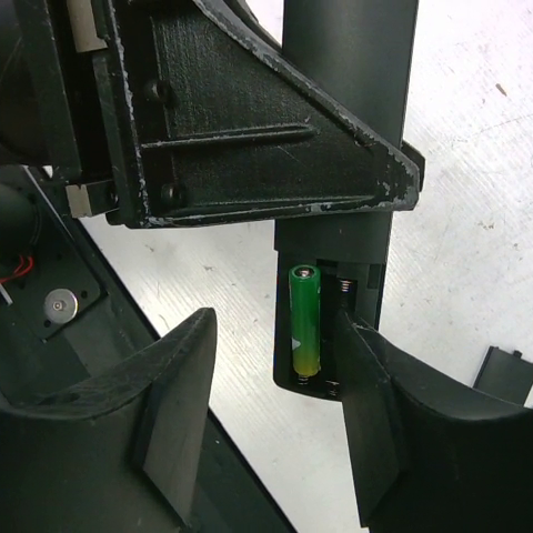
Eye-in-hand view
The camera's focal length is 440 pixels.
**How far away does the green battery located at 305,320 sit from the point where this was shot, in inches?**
5.8 inches

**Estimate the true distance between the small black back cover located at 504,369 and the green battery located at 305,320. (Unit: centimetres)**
25.1 centimetres

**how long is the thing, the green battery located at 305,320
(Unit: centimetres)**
4.1 centimetres

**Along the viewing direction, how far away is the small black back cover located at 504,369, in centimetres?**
33.0 centimetres

